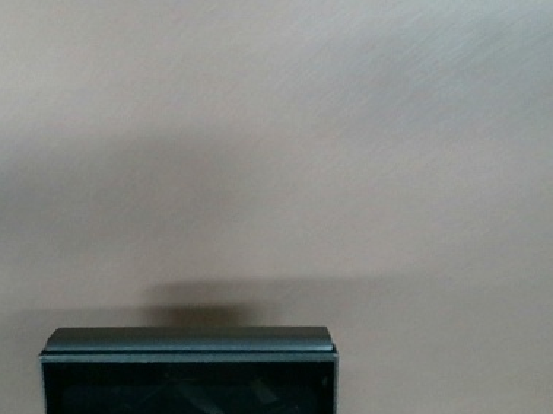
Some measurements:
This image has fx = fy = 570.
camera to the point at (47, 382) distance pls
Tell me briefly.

5.0 in from the camera.

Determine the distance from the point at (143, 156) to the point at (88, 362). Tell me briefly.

2.6 in

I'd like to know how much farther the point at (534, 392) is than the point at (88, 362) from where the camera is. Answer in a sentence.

My estimate is 2.8 in.

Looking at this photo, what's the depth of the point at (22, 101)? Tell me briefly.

6.4 in.

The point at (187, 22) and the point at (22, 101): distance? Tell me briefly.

Roughly 2.1 in in a straight line.

